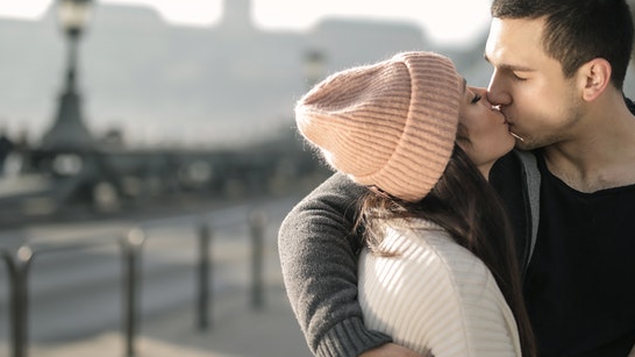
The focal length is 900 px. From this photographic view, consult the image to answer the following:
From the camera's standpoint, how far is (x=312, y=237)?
2.12 meters

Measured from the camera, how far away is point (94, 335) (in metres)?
7.26

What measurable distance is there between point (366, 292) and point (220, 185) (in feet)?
73.8

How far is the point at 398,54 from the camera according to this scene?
207cm

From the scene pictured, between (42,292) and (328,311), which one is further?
(42,292)

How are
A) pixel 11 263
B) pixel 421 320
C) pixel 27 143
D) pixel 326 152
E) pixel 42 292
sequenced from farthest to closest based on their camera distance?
pixel 27 143 > pixel 42 292 > pixel 11 263 > pixel 326 152 > pixel 421 320

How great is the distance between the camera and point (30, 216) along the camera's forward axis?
1562 centimetres

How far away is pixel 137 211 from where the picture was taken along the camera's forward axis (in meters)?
18.4

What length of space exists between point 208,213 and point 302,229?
16.5 m

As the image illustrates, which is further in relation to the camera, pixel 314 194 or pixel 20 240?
pixel 20 240

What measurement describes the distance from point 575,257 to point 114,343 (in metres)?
5.28

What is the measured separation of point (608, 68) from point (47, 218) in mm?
14504

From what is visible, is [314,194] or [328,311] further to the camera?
[314,194]

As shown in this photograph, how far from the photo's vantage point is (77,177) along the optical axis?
1753 centimetres

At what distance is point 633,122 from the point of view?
2.34 meters

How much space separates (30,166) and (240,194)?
26.2 ft

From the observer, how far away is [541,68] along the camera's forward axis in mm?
2223

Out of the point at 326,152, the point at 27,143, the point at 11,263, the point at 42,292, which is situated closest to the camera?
the point at 326,152

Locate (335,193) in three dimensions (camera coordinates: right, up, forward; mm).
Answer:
(45, -38, 2268)

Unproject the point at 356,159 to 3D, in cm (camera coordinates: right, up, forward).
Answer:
(9, 4, 198)

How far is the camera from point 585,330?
2.16 meters

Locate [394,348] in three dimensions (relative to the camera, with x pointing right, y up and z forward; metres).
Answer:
(0.15, -0.33, 1.77)

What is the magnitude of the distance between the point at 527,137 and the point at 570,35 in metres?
0.27
